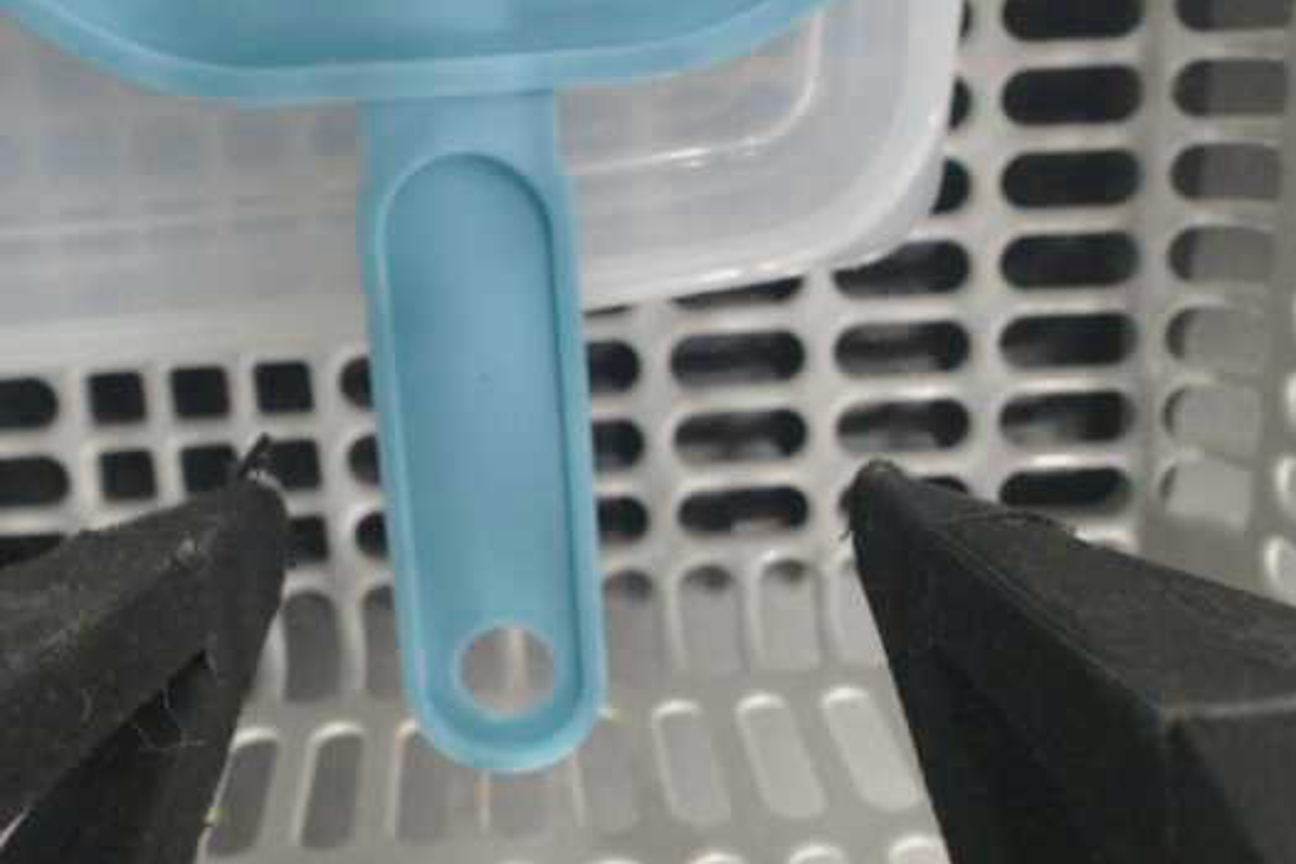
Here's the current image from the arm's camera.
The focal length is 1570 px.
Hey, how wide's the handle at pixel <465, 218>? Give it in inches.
Approx. 1.0in.

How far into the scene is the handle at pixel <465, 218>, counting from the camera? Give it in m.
Approx. 0.180m.

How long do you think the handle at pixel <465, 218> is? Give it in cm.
Approx. 8.1cm.

